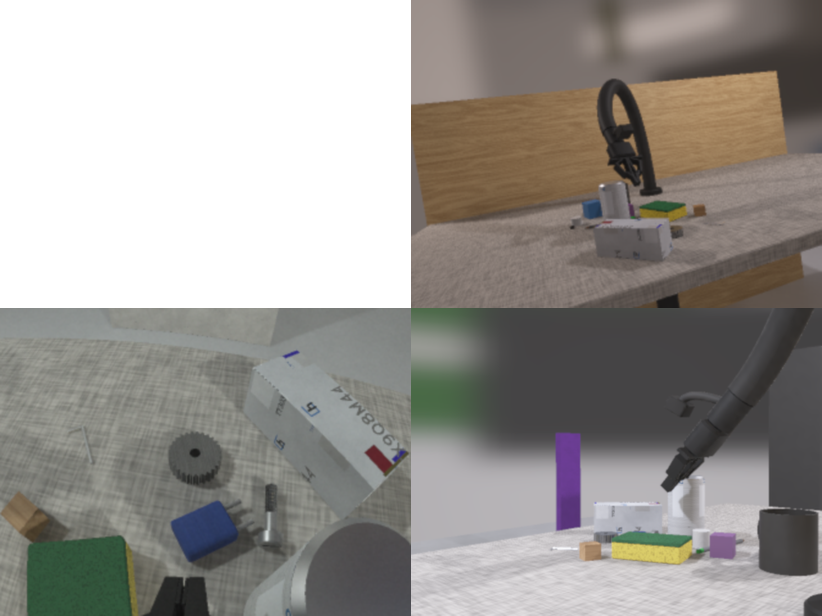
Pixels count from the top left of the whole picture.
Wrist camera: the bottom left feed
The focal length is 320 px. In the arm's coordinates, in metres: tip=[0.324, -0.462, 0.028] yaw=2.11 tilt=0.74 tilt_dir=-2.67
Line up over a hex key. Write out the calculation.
Hex key: pixel (86, 441)
Spot straight below the gripper: (188, 614)
Offset right in the image ≈ -0.099 m
Offset up in the image ≈ 0.143 m
Image right, in the arm's axes = (cos(yaw), sin(yaw)) = (cos(2.11), sin(2.11)) = (-0.513, 0.858)
Image up, in the arm's axes = (-sin(yaw), cos(yaw)) = (-0.858, -0.513)
Move = offset right · image right + offset up · image up = -0.099 · (-0.513, 0.858) + 0.143 · (-0.858, -0.513) = (-0.072, -0.158) m
New position = tip + move = (0.324, -0.462) + (-0.072, -0.158) = (0.252, -0.620) m
Distance to move = √((-0.072)² + (-0.158)²) = 0.174 m
Lined up before the move (within 0.02 m)? 0.174 ≥ 0.02, so no
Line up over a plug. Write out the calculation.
Plug: pixel (207, 529)
Spot straight below the gripper: (188, 614)
Offset right in the image ≈ 0.012 m
Offset up in the image ≈ 0.058 m
Image right, in the arm's axes = (cos(yaw), sin(yaw)) = (cos(2.11), sin(2.11)) = (-0.513, 0.858)
Image up, in the arm's axes = (-sin(yaw), cos(yaw)) = (-0.858, -0.513)
Move = offset right · image right + offset up · image up = 0.012 · (-0.513, 0.858) + 0.058 · (-0.858, -0.513) = (-0.056, -0.019) m
New position = tip + move = (0.324, -0.462) + (-0.056, -0.019) = (0.268, -0.481) m
Distance to move = √((-0.056)² + (-0.019)²) = 0.059 m
Lined up before the move (within 0.02 m)? 0.059 ≥ 0.02, so no
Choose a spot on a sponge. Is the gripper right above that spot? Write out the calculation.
Sponge: pixel (77, 592)
Spot straight below the gripper: (188, 614)
Offset right in the image ≈ -0.070 m
Offset up in the image ≈ 0.007 m
Image right, in the arm's axes = (cos(yaw), sin(yaw)) = (cos(2.11), sin(2.11)) = (-0.513, 0.858)
Image up, in the arm's axes = (-sin(yaw), cos(yaw)) = (-0.858, -0.513)
Move = offset right · image right + offset up · image up = -0.070 · (-0.513, 0.858) + 0.007 · (-0.858, -0.513) = (0.030, -0.064) m
New position = tip + move = (0.324, -0.462) + (0.030, -0.064) = (0.354, -0.526) m
Distance to move = √(0.030² + (-0.064)²) = 0.071 m
Lined up (within 0.02 m)? 0.071 ≥ 0.02, so no
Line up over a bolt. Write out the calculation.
Bolt: pixel (271, 521)
Spot straight below the gripper: (188, 614)
Offset right in the image ≈ 0.060 m
Offset up in the image ≈ 0.068 m
Image right, in the arm's axes = (cos(yaw), sin(yaw)) = (cos(2.11), sin(2.11)) = (-0.513, 0.858)
Image up, in the arm's axes = (-sin(yaw), cos(yaw)) = (-0.858, -0.513)
Move = offset right · image right + offset up · image up = 0.060 · (-0.513, 0.858) + 0.068 · (-0.858, -0.513) = (-0.089, 0.017) m
New position = tip + move = (0.324, -0.462) + (-0.089, 0.017) = (0.235, -0.445) m
Distance to move = √((-0.089)² + 0.017²) = 0.091 m
Lined up before the move (within 0.02 m)? 0.091 ≥ 0.02, so no
